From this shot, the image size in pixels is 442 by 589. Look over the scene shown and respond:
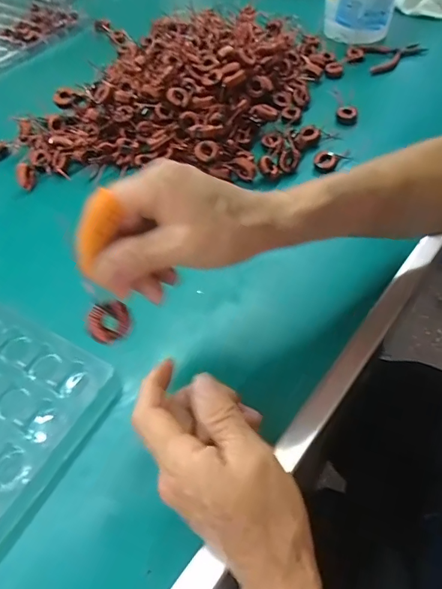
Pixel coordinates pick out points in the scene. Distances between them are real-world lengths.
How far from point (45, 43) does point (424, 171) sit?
673mm

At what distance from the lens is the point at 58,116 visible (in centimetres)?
53.5

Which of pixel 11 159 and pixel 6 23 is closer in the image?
pixel 11 159

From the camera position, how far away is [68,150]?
19.50 inches

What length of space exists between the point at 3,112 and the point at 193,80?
267mm

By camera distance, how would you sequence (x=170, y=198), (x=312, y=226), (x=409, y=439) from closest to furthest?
1. (x=170, y=198)
2. (x=312, y=226)
3. (x=409, y=439)

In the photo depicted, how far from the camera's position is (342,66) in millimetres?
617

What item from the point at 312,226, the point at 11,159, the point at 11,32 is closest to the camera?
the point at 312,226

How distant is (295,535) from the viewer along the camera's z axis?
0.231 meters

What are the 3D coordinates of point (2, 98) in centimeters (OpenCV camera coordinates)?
(-31.0, -27.8, 59.0)

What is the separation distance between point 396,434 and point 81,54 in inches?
27.14

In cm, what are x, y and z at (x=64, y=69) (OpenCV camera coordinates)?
(-23.5, -33.9, 62.2)

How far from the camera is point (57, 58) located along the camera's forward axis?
0.657m

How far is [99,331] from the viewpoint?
26.4 centimetres

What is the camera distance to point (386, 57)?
0.640 m

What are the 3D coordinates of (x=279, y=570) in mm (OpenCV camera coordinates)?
(30, 142, 228)

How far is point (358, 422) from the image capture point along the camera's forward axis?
1.581 ft

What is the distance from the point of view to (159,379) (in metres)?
0.269

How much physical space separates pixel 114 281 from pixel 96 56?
53.8cm

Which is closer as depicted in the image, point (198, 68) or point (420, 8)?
point (198, 68)

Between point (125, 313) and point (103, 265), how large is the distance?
0.131 ft

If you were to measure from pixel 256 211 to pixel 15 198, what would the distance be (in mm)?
349

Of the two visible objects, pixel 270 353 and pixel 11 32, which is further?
pixel 11 32
